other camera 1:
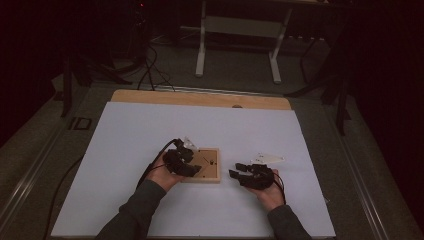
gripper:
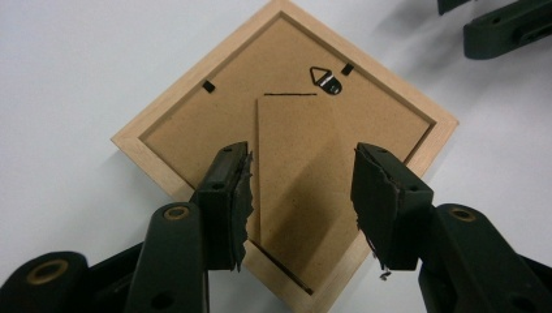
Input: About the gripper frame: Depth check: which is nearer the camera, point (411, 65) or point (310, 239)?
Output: point (310, 239)
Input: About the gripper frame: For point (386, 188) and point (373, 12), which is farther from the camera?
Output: point (373, 12)
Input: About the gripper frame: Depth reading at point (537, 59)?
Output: approximately 7.6 inches
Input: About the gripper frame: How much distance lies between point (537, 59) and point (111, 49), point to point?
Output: approximately 11.2 inches
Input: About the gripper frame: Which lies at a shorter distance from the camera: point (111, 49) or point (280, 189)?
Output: point (280, 189)
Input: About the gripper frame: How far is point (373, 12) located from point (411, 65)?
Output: approximately 1.9 inches
